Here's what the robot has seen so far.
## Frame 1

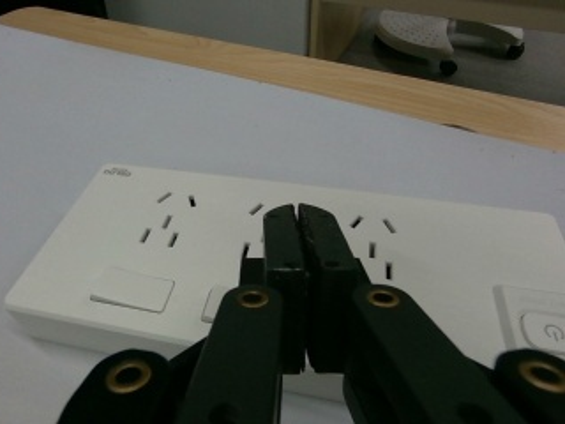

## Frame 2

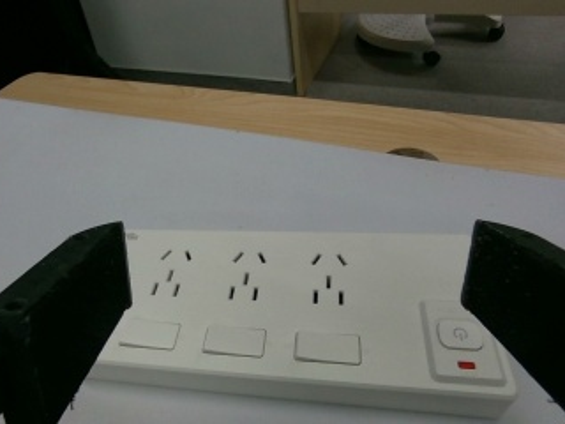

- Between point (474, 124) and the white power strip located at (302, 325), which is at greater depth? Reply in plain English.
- Point (474, 124).
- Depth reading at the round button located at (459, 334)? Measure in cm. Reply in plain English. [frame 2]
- Approximately 17.2 cm.
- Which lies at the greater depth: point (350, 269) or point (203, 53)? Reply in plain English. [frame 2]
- Point (203, 53) is further away.
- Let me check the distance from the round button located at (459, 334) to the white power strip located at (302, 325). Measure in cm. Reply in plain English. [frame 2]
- 6.9 cm
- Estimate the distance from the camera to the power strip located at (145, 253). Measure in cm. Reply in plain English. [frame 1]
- Depth: 15.3 cm.
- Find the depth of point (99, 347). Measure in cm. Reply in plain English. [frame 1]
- That's 14.4 cm.
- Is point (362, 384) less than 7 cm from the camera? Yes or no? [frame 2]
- No.
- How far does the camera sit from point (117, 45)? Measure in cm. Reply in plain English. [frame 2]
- It's about 152.8 cm away.
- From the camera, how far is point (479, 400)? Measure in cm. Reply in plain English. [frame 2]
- That's 15.8 cm.
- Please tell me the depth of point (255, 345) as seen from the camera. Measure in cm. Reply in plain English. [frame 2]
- The camera is 17.8 cm from point (255, 345).
